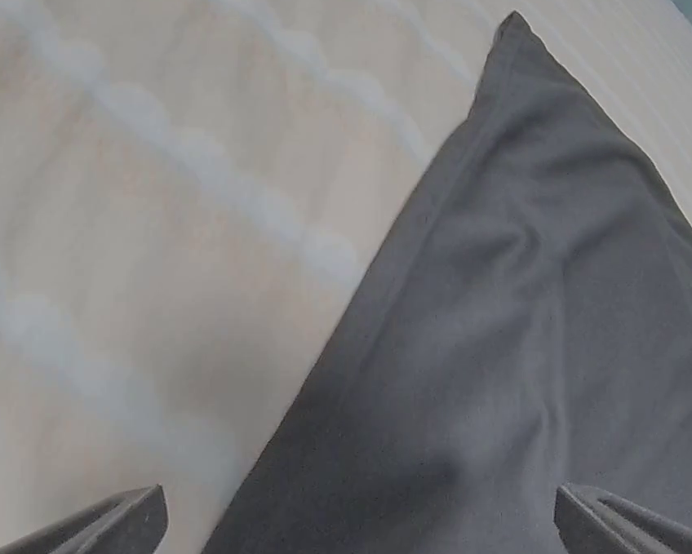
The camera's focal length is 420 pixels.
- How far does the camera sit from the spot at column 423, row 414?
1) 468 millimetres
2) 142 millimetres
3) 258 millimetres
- 2
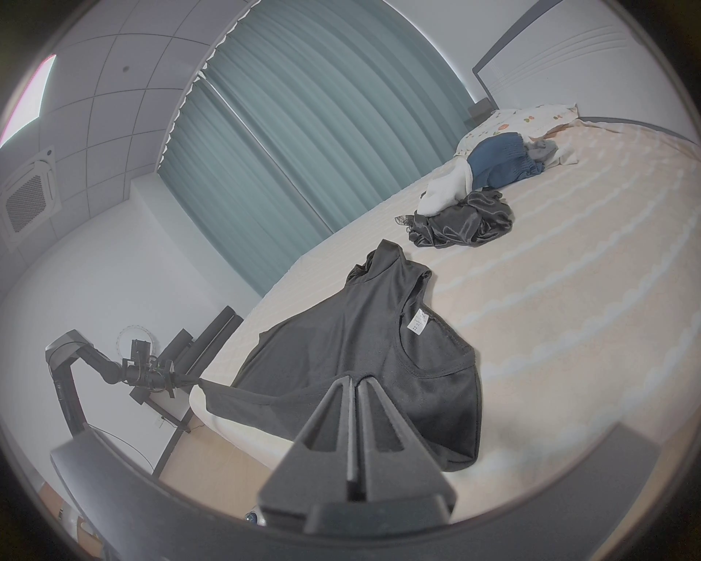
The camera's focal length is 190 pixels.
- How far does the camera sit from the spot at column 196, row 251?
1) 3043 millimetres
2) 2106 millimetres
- 2
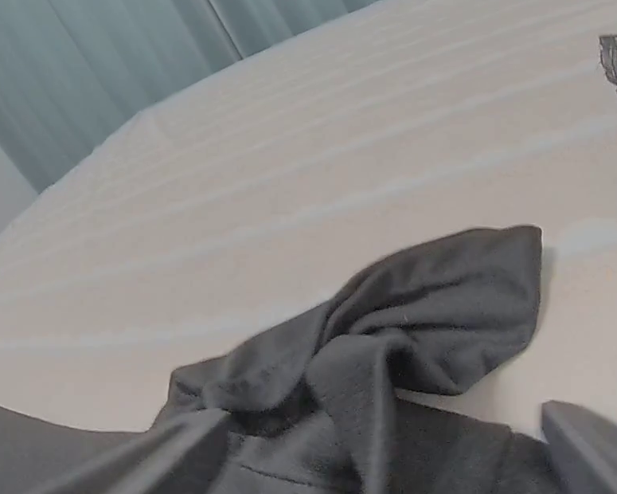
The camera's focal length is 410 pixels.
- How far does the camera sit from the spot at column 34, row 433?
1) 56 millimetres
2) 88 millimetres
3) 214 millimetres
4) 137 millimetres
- 3
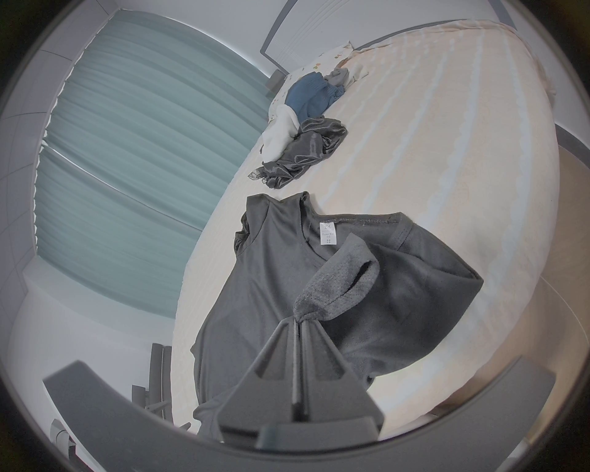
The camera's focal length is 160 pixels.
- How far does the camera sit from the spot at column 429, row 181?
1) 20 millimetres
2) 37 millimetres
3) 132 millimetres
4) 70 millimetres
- 3
